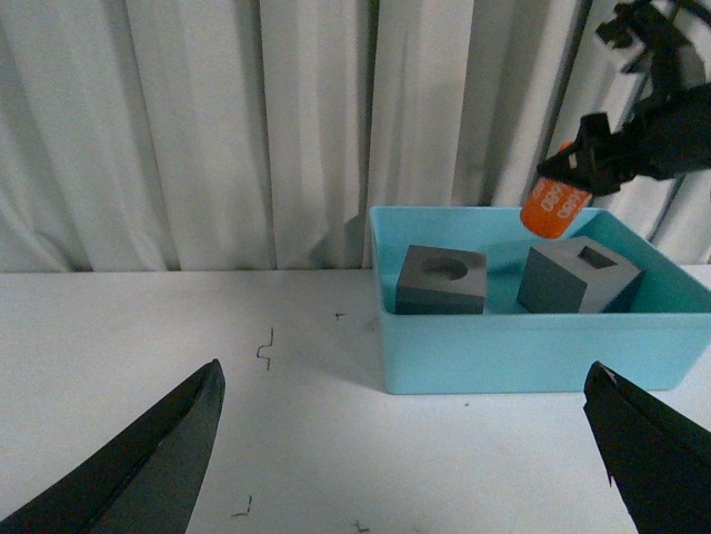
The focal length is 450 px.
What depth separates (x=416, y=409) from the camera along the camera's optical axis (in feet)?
1.39

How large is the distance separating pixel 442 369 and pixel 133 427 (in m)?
0.36

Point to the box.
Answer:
(532, 346)

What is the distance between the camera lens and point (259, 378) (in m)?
0.46

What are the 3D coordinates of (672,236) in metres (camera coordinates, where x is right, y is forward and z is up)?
(0.456, 0.630, 0.053)

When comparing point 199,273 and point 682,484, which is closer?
point 682,484

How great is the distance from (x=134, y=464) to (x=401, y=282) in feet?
1.25

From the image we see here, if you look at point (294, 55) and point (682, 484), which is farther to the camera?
point (294, 55)

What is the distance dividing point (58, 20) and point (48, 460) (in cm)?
42.3

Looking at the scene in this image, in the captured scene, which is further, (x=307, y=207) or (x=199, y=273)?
(x=199, y=273)

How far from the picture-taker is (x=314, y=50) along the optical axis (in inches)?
18.50

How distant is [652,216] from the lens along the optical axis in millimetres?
619

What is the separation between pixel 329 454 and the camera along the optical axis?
0.38 metres

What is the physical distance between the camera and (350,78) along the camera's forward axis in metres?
0.49

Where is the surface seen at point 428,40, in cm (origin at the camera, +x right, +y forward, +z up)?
(7.7, 46.4, 24.5)

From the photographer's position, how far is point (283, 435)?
0.40 metres

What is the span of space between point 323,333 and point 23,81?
1.396 ft

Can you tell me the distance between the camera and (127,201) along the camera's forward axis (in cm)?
56.0
